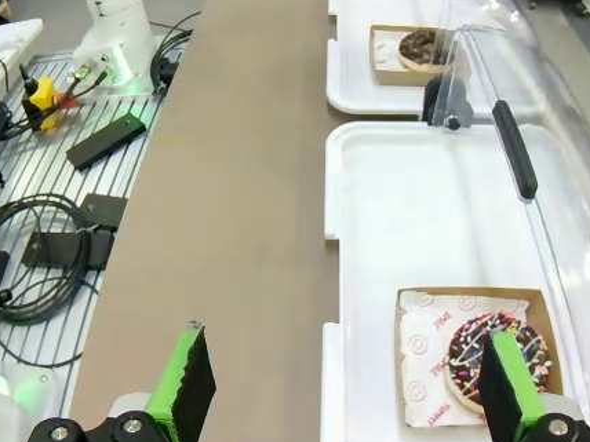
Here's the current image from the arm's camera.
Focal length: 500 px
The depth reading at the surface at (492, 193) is 21.7 inches.
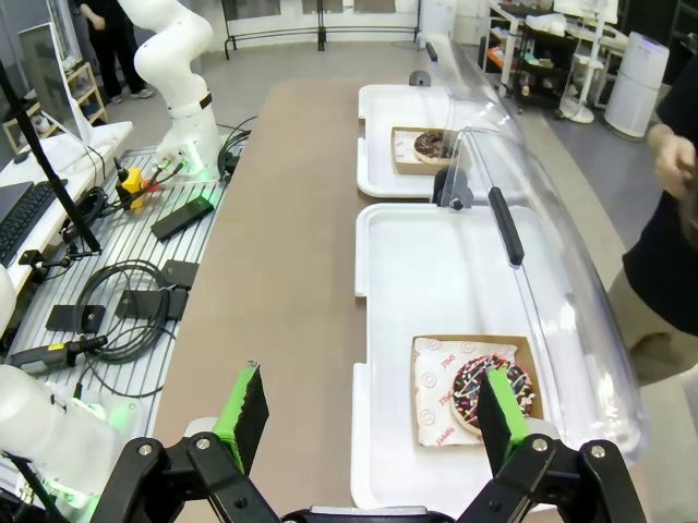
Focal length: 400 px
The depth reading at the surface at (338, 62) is 139.2 inches.
